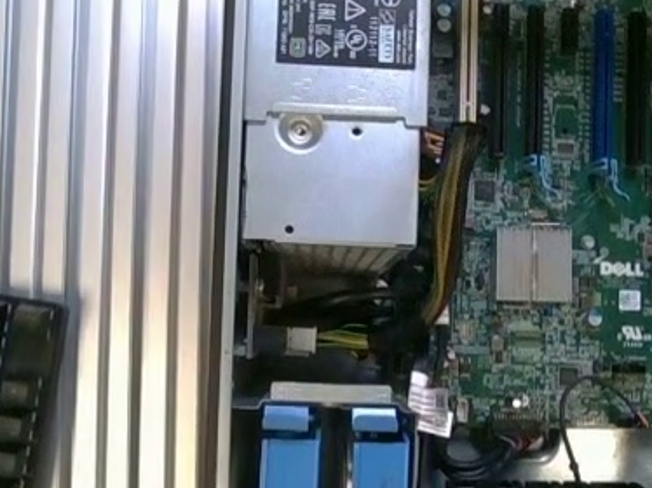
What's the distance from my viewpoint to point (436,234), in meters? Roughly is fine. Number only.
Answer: 0.32
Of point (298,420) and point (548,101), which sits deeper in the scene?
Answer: point (548,101)
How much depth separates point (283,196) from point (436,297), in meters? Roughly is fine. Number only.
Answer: 0.07
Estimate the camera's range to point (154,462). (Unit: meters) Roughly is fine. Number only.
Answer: 0.40
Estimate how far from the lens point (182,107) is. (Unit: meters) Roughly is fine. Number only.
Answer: 0.42
